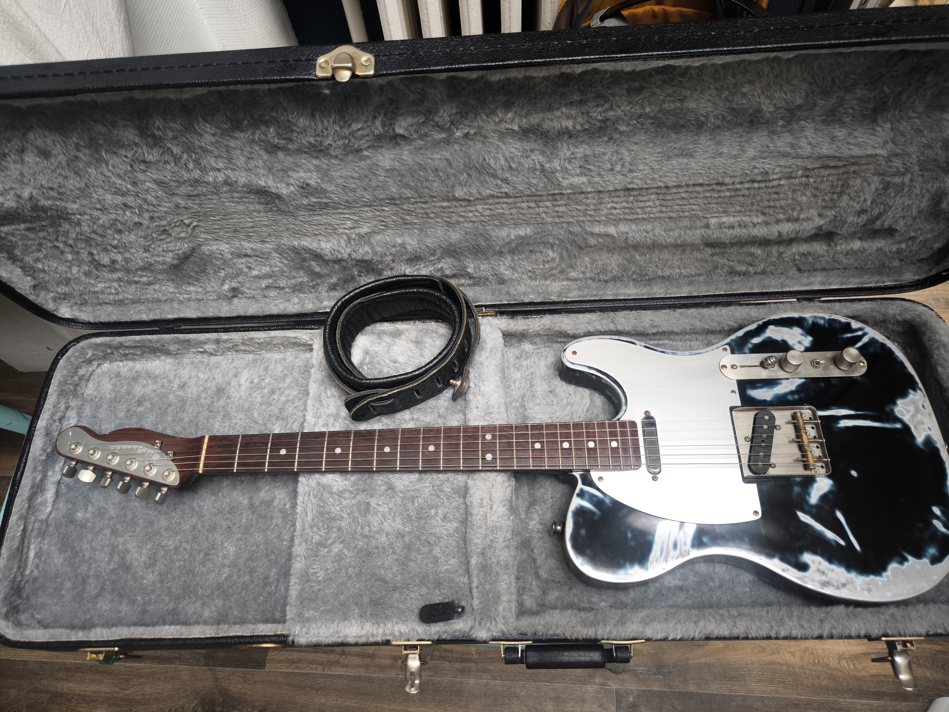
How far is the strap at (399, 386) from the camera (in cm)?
75.6
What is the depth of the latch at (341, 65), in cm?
45.7
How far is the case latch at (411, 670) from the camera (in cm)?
62.8
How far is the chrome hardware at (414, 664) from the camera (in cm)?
62.8
